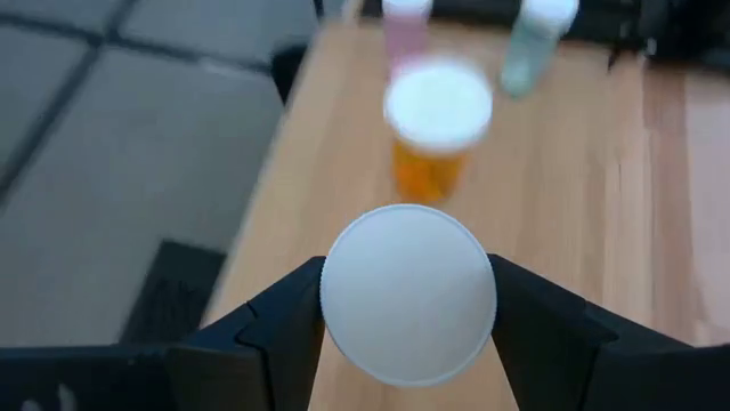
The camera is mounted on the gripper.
Q: I'd like to know the distance between the pink bottle located at (405, 27) and the pale green bottle located at (532, 41). A rough figure will do. Say it as you would aloud.
A: Sixty-nine millimetres
Q: Range to the surface at (191, 39)? A rough figure will do. Say it as you would aloud.
A: One thousand five hundred forty-six millimetres
Q: Depth estimate for the white round cap located at (408, 292), please. A rough figure will do. Say it as you would aloud.
A: Ninety-two millimetres
